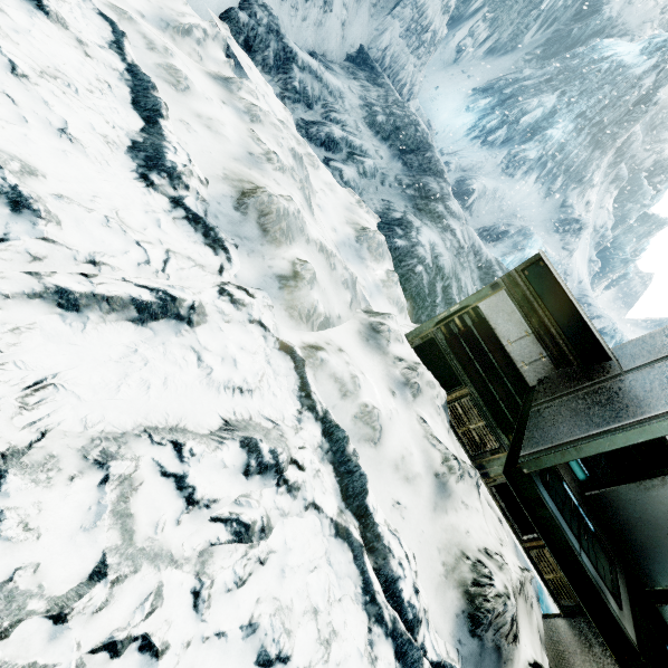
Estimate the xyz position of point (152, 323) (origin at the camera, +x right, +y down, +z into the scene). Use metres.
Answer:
(-1.81, -0.11, 3.58)

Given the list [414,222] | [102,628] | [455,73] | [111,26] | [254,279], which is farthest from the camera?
[455,73]

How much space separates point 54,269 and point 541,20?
41.7m

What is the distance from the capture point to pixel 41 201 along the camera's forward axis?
3.11 meters

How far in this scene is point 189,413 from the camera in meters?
3.45

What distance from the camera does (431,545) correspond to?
5380 millimetres

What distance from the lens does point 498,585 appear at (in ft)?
17.4

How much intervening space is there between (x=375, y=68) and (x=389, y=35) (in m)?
1.97

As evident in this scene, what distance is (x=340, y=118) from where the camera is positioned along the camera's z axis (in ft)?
45.3

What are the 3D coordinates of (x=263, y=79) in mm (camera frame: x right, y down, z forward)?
(-2344, -8410, 11734)

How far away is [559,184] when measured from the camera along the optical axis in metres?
28.5

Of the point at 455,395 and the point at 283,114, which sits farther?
the point at 283,114

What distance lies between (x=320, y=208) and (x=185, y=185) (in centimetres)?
521

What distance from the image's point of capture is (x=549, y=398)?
5.82m

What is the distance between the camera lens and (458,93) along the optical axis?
28806 mm

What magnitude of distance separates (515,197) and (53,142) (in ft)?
101

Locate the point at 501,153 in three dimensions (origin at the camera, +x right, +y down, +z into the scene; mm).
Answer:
(12887, -13933, 27277)

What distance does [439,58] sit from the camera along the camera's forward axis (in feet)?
96.3

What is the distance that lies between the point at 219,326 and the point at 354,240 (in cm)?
688

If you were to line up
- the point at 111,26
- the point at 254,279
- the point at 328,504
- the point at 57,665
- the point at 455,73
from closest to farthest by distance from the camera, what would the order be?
the point at 57,665 → the point at 328,504 → the point at 254,279 → the point at 111,26 → the point at 455,73

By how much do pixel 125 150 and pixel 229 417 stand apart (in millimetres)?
3815

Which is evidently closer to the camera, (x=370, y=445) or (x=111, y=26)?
(x=370, y=445)

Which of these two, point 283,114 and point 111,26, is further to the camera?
point 283,114
